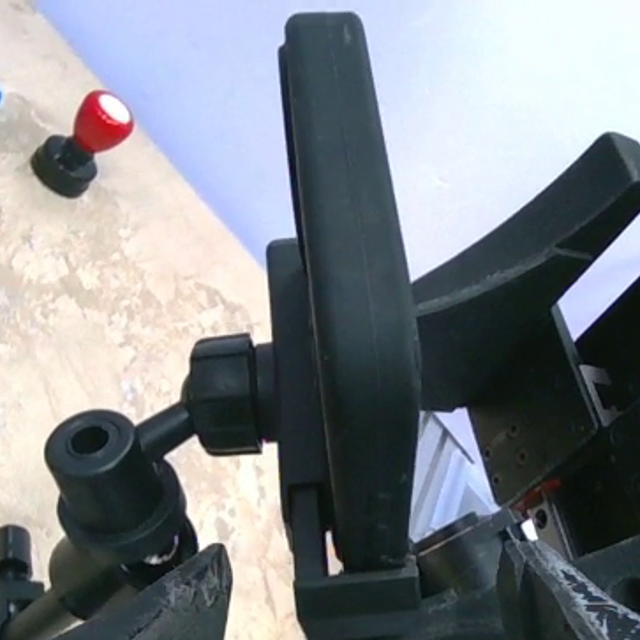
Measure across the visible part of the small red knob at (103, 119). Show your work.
Physical size ~ 4.1 cm
Endpoints: (79, 144), (120, 103)
Apparent size = sqrt((120 - 79)**2 + (144 - 103)**2) = 58 px
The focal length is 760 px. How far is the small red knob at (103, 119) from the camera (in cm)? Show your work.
Distance = focal length * physical size / apparent size = 760 * 4.1 / 58 = 53.7 cm
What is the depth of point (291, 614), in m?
0.527
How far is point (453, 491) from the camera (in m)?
0.782
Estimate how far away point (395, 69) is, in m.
0.655
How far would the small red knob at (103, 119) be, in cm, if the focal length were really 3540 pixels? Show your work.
Distance = focal length * physical size / apparent size = 3540 * 4.1 / 58 = 250.2 cm
